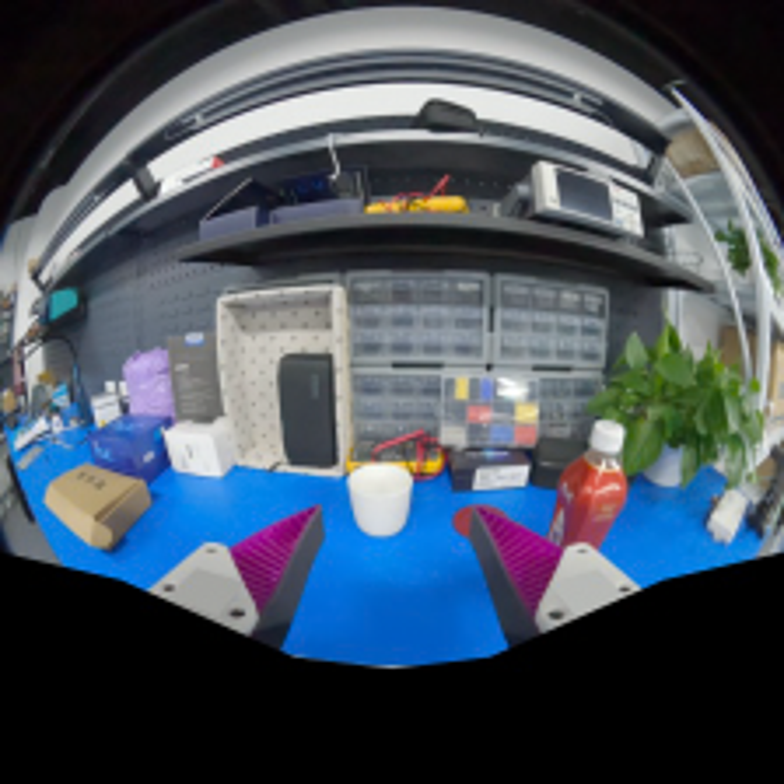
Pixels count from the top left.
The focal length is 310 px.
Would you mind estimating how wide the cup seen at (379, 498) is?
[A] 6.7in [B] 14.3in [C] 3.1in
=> [C]
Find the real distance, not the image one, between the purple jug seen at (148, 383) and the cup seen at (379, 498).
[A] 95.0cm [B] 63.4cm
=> [B]
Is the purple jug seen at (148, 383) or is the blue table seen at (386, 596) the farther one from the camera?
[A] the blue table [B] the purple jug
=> [B]
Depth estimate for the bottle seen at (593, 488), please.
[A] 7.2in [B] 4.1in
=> [A]
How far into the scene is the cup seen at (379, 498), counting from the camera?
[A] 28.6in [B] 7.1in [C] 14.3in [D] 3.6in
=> [C]
